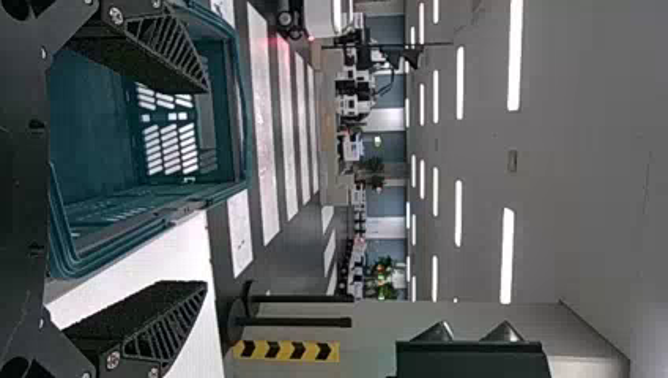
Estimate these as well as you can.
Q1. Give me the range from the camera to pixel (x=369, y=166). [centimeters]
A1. 1293.4 cm

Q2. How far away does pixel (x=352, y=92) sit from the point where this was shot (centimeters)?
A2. 893.4 cm

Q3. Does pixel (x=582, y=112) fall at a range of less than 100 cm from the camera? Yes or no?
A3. No

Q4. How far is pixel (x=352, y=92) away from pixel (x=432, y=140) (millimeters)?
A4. 2446 mm

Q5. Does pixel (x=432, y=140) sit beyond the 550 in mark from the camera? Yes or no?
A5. No

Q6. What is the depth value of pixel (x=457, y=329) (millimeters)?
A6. 2642 mm

